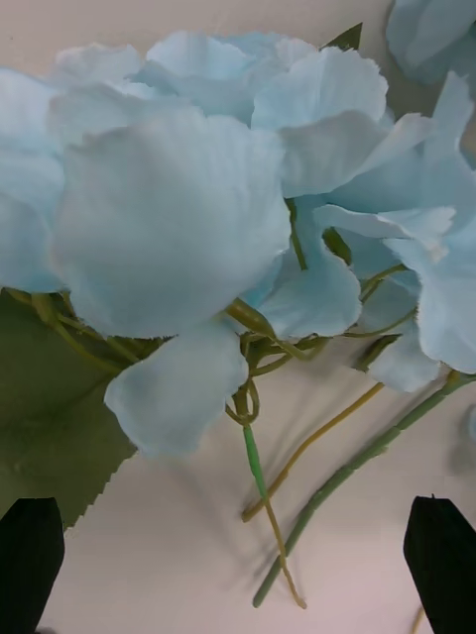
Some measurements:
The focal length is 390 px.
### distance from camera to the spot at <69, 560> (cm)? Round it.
18 cm

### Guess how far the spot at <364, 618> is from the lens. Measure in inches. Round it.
11 in

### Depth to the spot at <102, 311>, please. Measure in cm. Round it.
6 cm

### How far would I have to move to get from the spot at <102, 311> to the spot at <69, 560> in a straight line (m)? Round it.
0.17 m

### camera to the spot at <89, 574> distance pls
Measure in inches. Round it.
7 in

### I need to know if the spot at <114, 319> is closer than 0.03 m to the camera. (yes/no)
no

